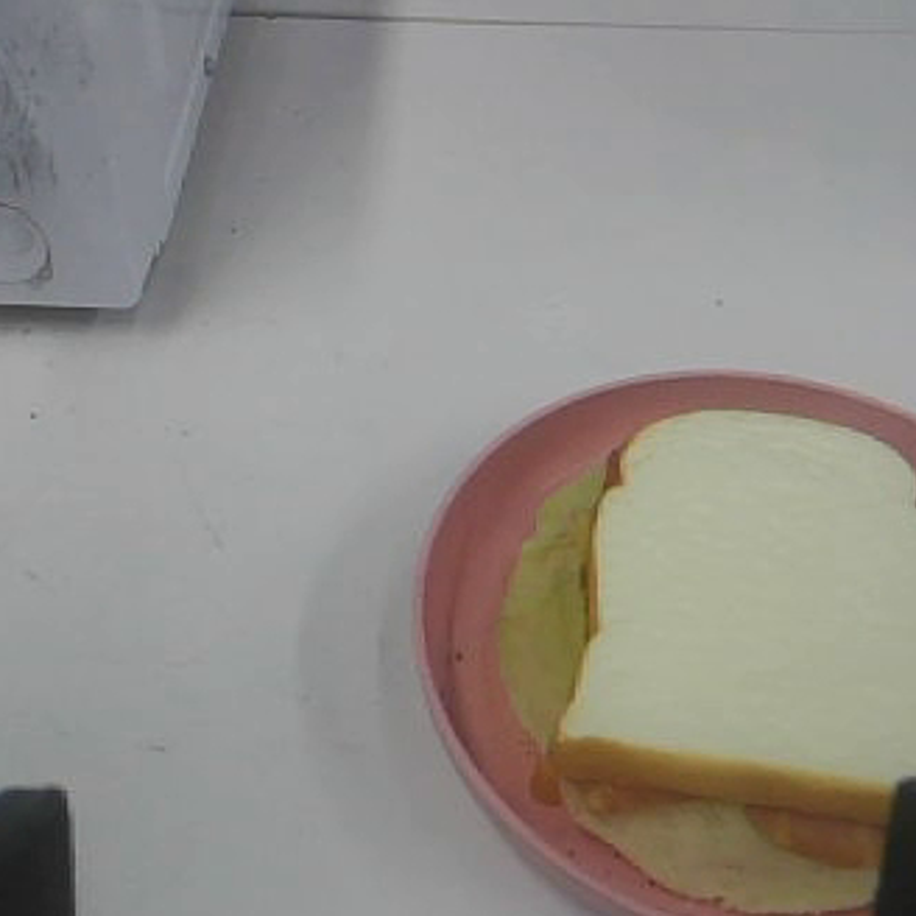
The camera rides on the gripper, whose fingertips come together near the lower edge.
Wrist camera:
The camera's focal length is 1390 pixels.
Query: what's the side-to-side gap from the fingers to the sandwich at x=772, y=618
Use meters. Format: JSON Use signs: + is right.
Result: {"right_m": 0.085}
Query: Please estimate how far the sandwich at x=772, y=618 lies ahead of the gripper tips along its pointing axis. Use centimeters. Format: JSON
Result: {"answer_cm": 24.1}
